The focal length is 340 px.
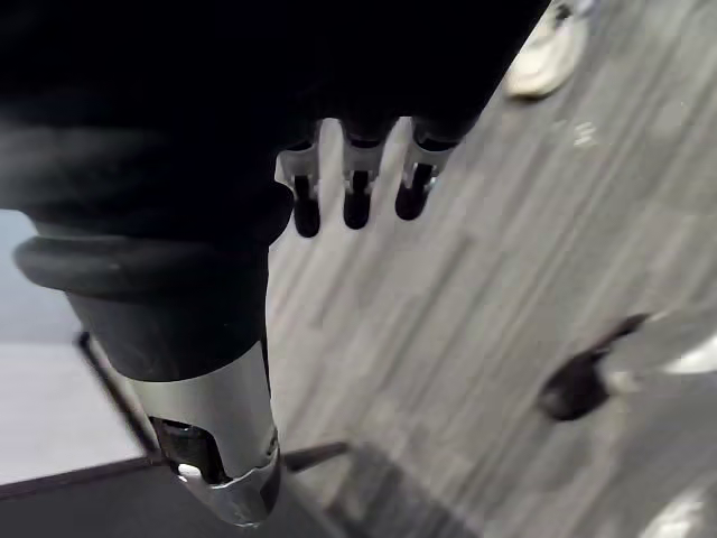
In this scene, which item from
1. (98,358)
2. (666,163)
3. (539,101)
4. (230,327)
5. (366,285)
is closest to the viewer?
(230,327)

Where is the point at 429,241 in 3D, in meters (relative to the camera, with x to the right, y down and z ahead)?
(0.163, -0.082, 0.693)

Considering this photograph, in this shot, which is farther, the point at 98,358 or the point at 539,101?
the point at 98,358

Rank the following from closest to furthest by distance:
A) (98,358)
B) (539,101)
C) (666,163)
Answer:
(666,163) → (539,101) → (98,358)

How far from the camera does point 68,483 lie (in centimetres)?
32.8

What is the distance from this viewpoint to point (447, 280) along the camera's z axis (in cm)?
66.1

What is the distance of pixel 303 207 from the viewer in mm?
153

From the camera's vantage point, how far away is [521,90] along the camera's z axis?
614 mm

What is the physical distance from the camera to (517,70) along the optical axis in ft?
2.03

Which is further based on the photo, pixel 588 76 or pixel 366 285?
pixel 366 285

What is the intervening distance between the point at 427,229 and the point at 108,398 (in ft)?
3.68

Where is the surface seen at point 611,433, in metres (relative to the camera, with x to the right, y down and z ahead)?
(0.382, 0.222, 0.494)

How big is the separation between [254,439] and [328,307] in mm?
742

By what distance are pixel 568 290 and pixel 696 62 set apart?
14.90 inches

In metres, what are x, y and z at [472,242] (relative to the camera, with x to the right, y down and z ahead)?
(0.231, -0.074, 0.642)

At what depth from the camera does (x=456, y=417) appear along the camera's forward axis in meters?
0.62

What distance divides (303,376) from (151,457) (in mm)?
446

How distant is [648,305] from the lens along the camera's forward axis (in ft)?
1.60

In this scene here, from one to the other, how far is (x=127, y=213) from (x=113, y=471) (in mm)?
448

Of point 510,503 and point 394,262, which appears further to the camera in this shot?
point 394,262

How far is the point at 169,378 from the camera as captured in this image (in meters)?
0.07

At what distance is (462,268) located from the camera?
0.65 meters

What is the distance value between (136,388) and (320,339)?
766 mm
